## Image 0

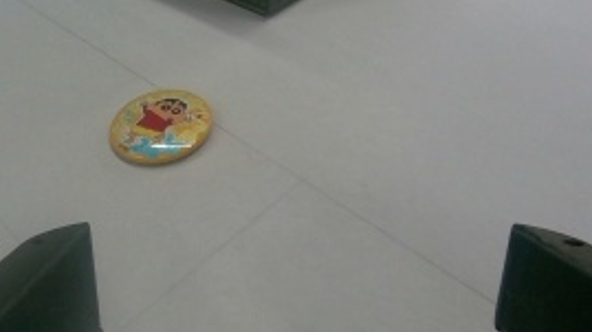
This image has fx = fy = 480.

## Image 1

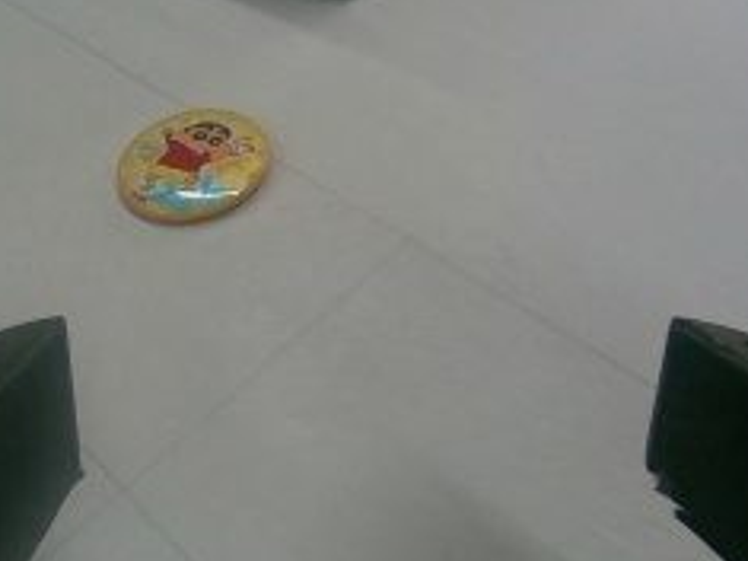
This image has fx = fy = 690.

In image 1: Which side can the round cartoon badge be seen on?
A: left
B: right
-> A
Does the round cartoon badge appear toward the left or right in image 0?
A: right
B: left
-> B
